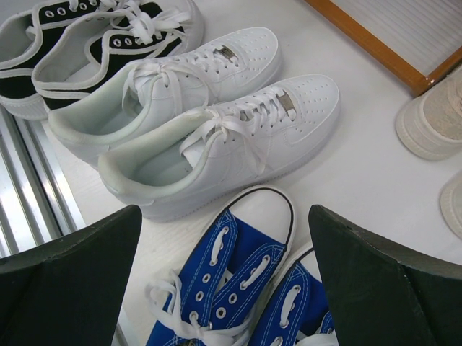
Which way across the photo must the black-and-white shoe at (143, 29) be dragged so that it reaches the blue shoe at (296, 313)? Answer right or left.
right
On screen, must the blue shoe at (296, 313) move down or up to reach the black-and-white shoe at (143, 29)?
up
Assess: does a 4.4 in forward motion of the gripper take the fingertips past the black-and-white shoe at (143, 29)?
no
